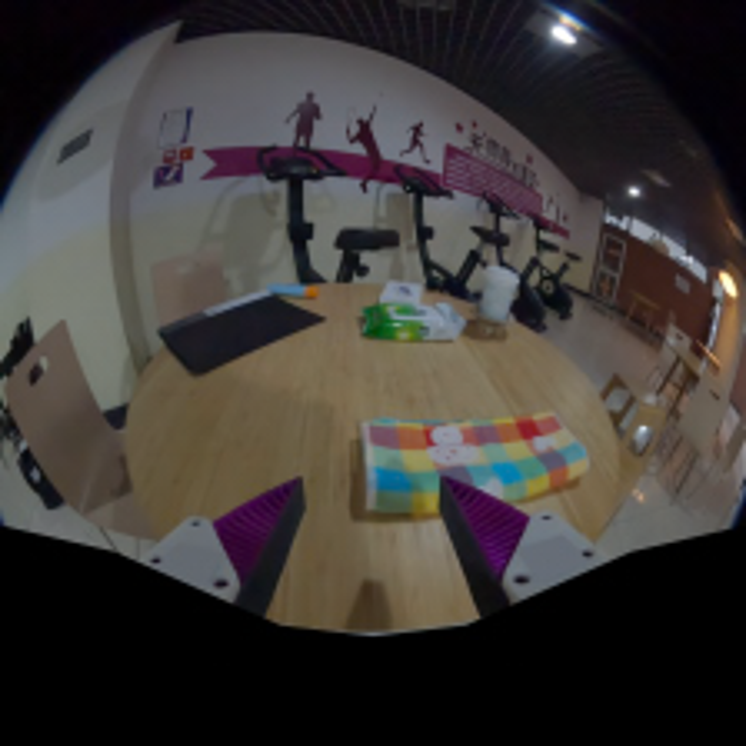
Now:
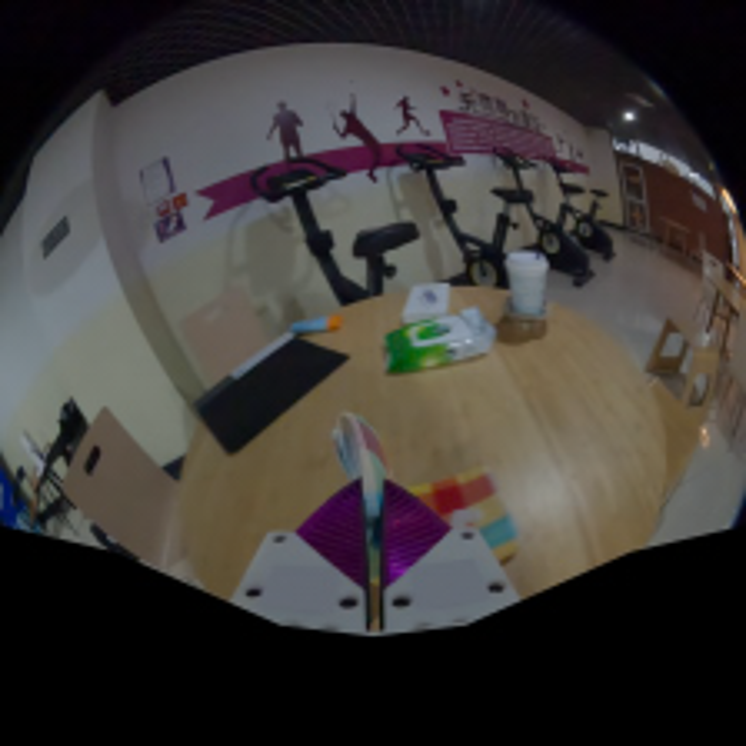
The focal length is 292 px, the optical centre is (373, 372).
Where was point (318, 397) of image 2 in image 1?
[292, 343]
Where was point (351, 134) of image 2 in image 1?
[359, 142]
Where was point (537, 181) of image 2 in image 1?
[515, 232]
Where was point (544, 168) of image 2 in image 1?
[526, 222]
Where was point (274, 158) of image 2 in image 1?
[284, 142]
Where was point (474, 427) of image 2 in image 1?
[444, 388]
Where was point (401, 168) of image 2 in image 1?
[393, 186]
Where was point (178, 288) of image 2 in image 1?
[154, 238]
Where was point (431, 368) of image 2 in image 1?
[404, 340]
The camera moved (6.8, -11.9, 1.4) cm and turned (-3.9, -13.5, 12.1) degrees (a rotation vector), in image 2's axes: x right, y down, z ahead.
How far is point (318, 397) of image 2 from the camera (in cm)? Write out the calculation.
Match in image 1: (292, 343)
Lens distortion: small
Corrected for the turn = (292, 343) rotated by (3.9, 13.5, -12.1) degrees = (356, 334)
Parallax in y = 334 - 397 = -63 px
Pixels from centre = 334 - 372 = -38 px
Depth = (focal length * move down - pixels from centre * move ahead) / parallax = (292 * (-11.9) - (-38) * 1.4) / (-63) = (-3474.8 - (-53.2)) / (-63) = -3421.6 / (-63) = 54.3 cm
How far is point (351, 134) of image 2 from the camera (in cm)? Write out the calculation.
Match in image 1: (359, 142)
Lens distortion: too large to triangulate
Depth by eye ~ 167.4 cm
